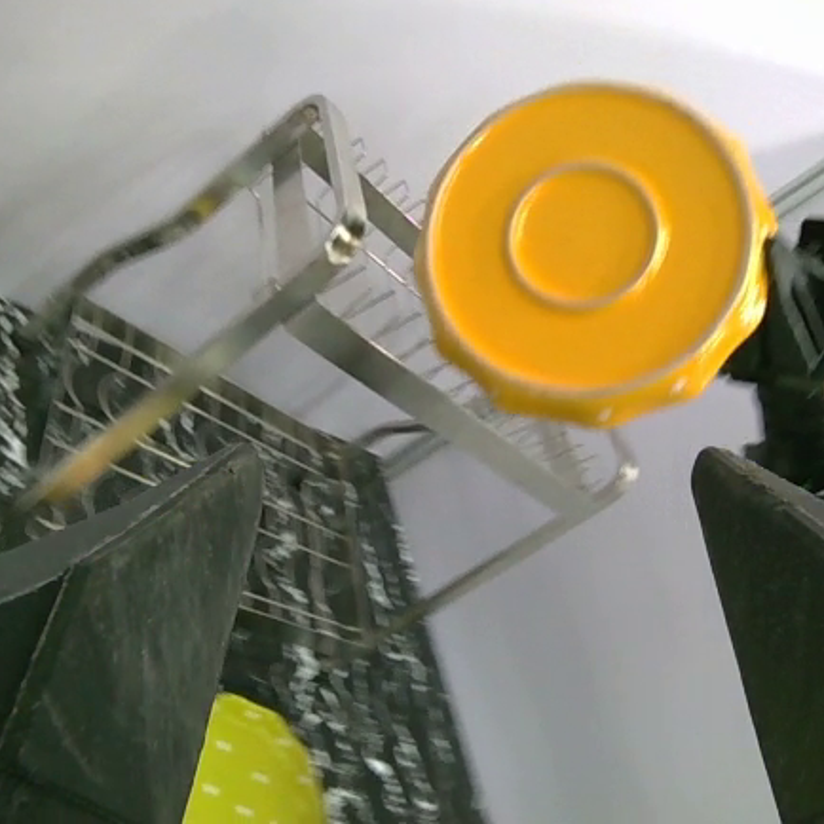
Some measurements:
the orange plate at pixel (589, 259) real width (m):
0.176
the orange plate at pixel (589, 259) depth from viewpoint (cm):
37.5
